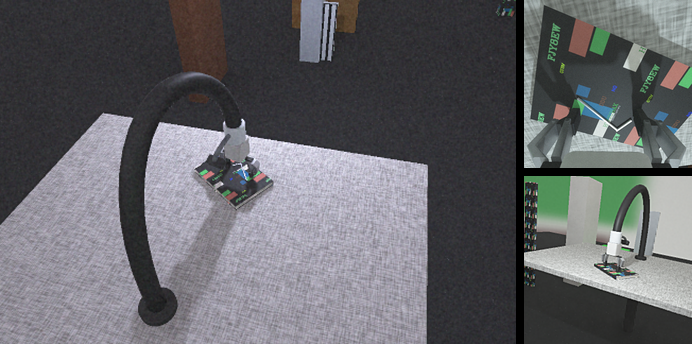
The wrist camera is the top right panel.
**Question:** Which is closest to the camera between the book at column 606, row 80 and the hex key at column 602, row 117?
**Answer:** book

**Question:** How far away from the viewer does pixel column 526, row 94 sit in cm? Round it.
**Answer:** 16

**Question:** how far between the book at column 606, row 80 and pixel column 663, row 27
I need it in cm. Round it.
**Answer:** 9

